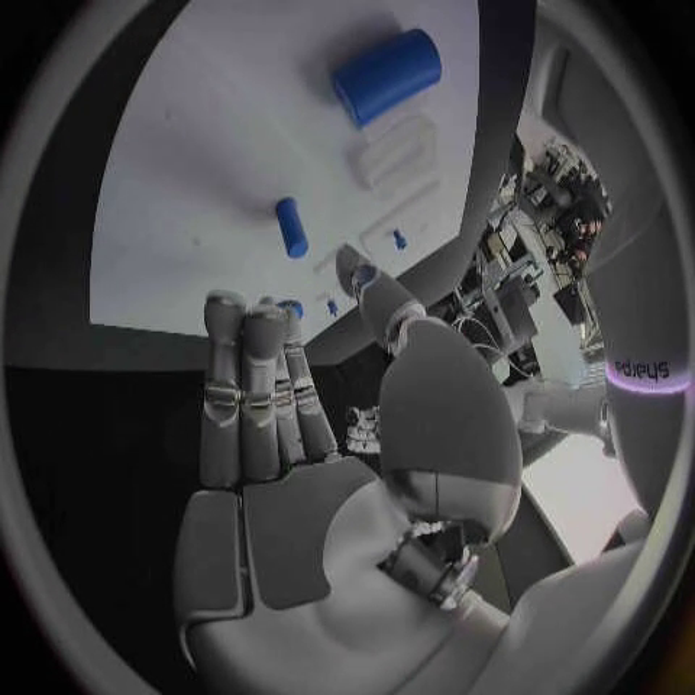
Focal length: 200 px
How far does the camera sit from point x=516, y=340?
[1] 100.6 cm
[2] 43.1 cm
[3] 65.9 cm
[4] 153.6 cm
1

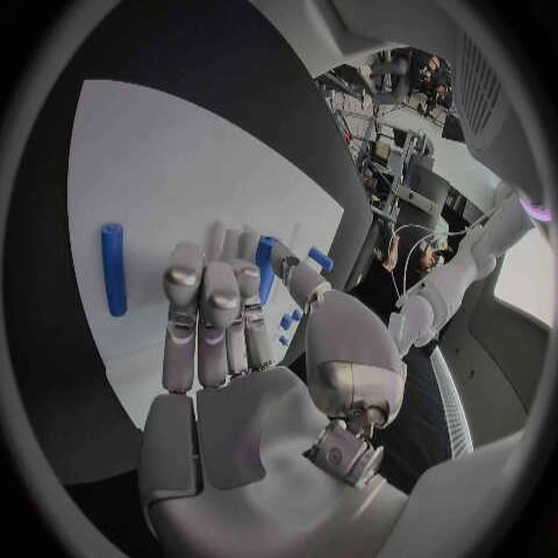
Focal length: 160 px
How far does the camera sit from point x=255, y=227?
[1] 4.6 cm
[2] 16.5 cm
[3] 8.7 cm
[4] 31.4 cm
2

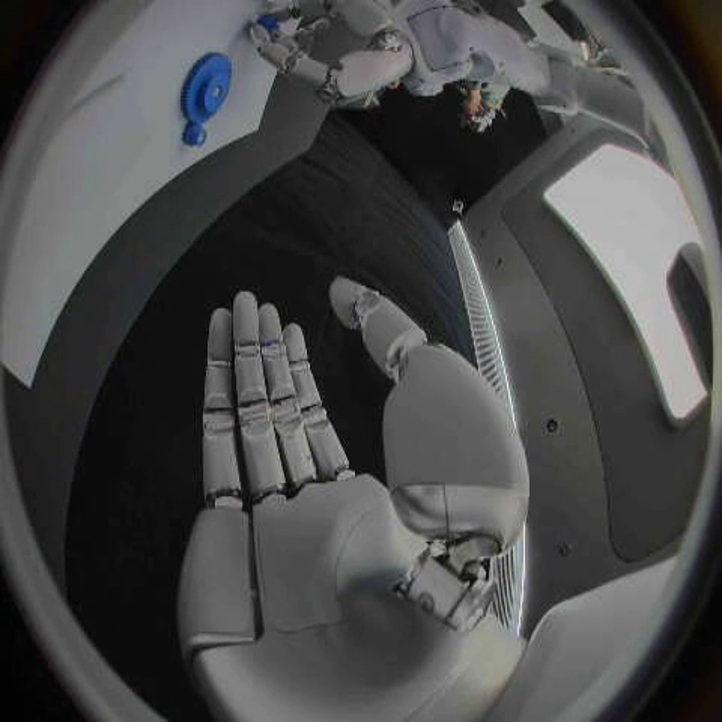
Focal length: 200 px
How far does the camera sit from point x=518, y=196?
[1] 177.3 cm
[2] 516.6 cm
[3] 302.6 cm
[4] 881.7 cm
1

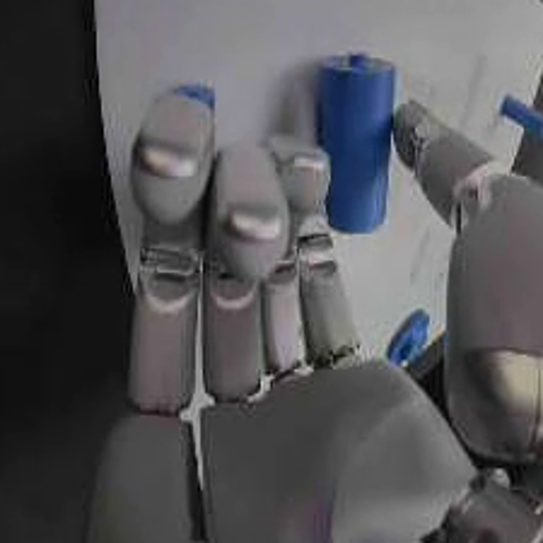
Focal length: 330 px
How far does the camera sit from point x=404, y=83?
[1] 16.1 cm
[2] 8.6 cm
1

